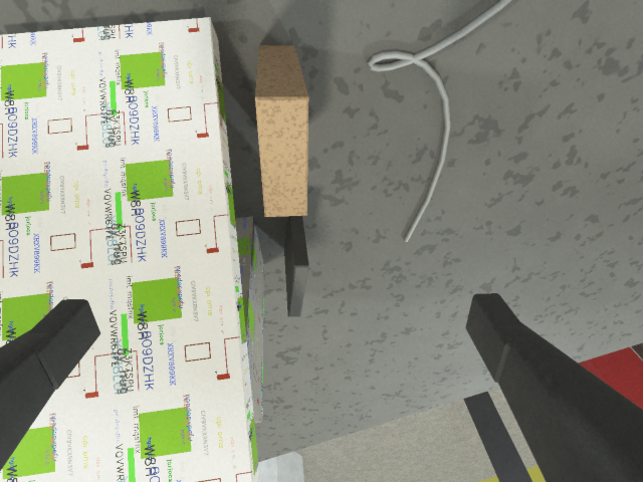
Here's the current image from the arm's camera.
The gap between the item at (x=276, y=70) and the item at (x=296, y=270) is 47 millimeters.
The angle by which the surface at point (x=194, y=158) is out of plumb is 42°.
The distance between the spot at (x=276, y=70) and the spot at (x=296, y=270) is 102 millimeters.
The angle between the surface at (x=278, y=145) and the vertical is 90°.
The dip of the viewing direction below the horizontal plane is 50°.
